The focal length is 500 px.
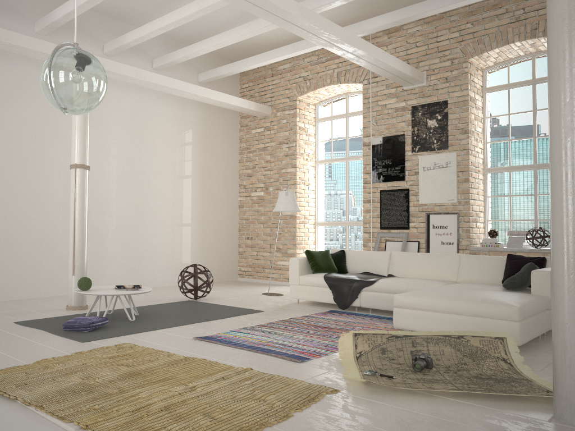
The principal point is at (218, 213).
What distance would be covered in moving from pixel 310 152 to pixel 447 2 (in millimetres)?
4060

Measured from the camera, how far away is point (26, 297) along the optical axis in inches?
298

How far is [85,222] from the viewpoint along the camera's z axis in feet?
21.7

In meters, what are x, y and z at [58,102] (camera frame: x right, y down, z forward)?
(-1.18, -0.81, 3.68)

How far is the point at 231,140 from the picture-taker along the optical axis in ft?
35.7

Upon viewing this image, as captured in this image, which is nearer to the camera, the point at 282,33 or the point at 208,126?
the point at 282,33

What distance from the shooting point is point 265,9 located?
5531 millimetres

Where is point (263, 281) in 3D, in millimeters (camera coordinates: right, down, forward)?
(924, 1421, 10378)

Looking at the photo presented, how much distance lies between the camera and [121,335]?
4926mm

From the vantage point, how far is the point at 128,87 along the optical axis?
354 inches

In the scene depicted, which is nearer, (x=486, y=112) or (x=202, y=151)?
(x=486, y=112)

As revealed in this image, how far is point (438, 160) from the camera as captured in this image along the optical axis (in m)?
7.93

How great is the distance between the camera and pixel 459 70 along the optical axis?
778 centimetres

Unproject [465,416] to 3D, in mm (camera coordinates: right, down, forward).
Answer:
(1393, 1148, 2820)

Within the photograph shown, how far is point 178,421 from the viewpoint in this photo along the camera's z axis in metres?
2.69

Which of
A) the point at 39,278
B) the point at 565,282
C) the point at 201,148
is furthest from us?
the point at 201,148

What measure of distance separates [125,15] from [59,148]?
266 centimetres

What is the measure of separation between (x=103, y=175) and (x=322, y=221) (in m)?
4.50

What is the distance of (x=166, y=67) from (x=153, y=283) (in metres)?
4.02

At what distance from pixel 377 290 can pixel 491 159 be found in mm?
3451

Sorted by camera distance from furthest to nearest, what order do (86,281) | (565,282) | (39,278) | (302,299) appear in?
(39,278)
(302,299)
(86,281)
(565,282)

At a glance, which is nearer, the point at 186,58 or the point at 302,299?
the point at 302,299

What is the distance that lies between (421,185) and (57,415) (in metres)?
6.95
